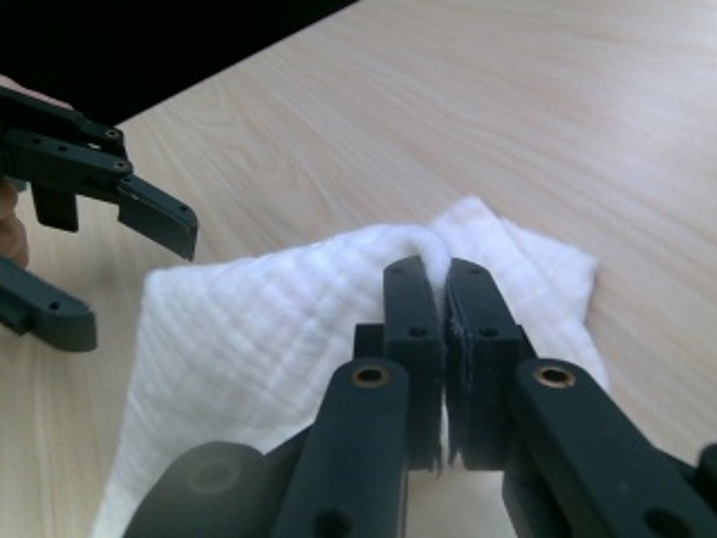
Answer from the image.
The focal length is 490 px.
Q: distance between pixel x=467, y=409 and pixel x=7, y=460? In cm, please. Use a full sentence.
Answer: Between pixel x=467, y=409 and pixel x=7, y=460, the distance is 24.4 cm.
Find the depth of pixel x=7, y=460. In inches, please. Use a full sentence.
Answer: Seen from the camera, pixel x=7, y=460 lies at a depth of 9.1 in.
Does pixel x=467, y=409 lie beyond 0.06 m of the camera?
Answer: yes
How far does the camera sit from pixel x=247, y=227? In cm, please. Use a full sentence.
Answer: In camera coordinates, pixel x=247, y=227 has a depth of 29.7 cm.
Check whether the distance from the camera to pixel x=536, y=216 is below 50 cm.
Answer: yes
